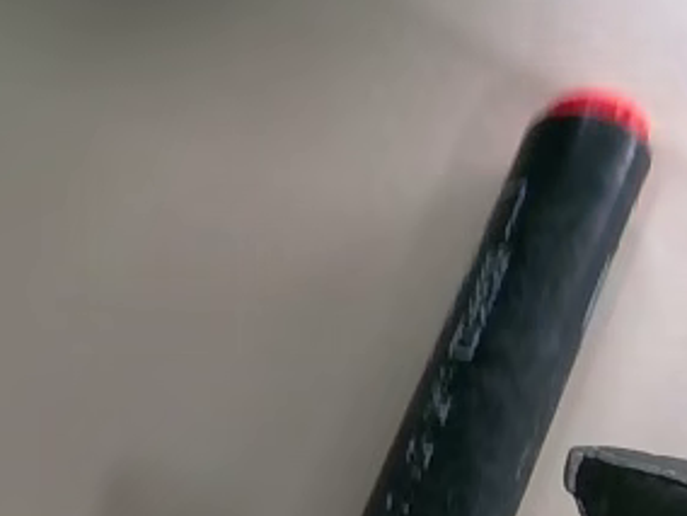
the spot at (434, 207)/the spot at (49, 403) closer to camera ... the spot at (49, 403)
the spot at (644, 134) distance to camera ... 14.6 centimetres
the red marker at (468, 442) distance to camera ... 12.3 centimetres
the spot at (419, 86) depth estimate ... 15.8 centimetres
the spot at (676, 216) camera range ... 15.4 centimetres
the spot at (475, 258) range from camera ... 13.8 centimetres
